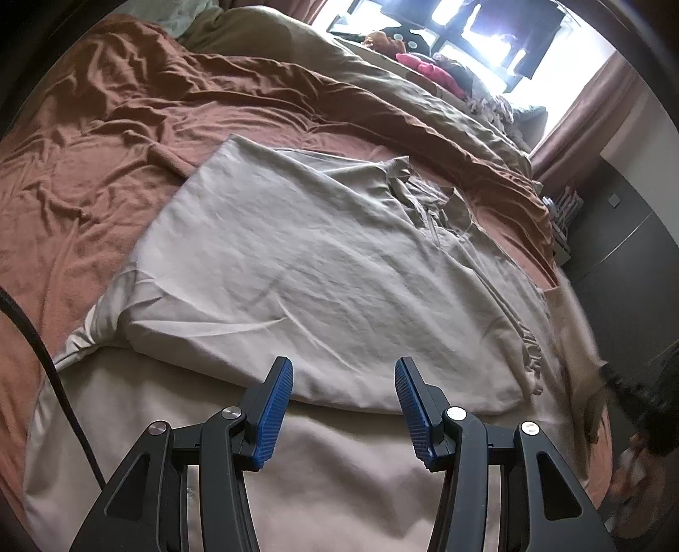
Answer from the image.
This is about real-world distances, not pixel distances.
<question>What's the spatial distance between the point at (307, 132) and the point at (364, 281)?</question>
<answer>0.346 meters.</answer>
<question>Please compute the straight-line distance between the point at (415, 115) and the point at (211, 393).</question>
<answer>0.844 meters.</answer>
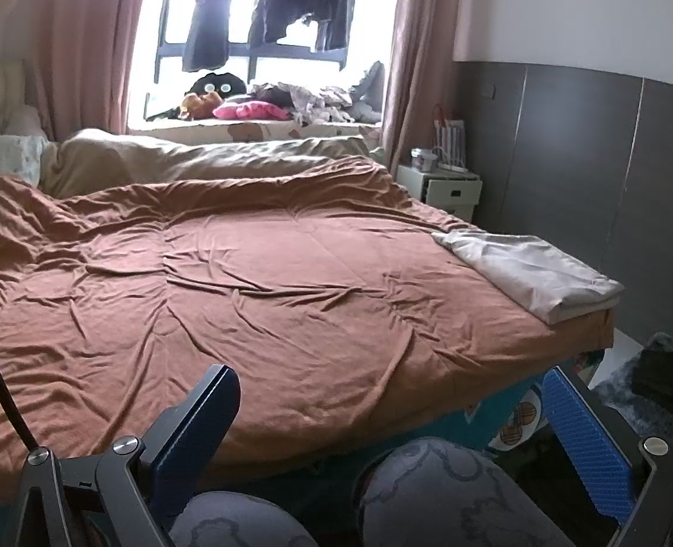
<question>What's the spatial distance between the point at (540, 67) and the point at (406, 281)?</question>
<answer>1.650 meters.</answer>
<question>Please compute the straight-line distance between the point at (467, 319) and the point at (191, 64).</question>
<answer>2.124 meters.</answer>
